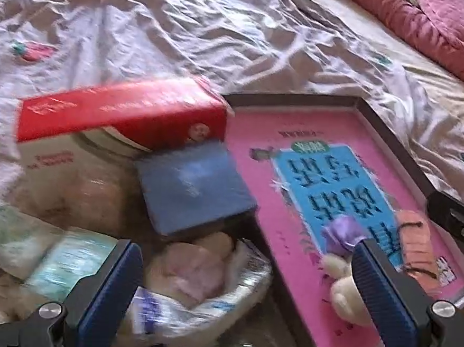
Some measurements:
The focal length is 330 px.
### Measured from the camera, is the red box near (120, 109) farther or closer than the crinkled plastic bag near (186, 315)?
farther

### From the red box near (120, 109) to the dark blue box near (195, 188): what is the 3D move in camera-relative left/right, up/down and forward/back? [centimeters]
right by 6.1 cm, down by 5.9 cm, back by 0.8 cm

### Ignoring horizontal offset, is the red box near (120, 109) down or up from the crinkled plastic bag near (186, 315) in the frame?
up

### Can you tell me if the dark blue box near (195, 188) is narrow enough for a gripper that opens to 3.5 cm? Yes or no?
no

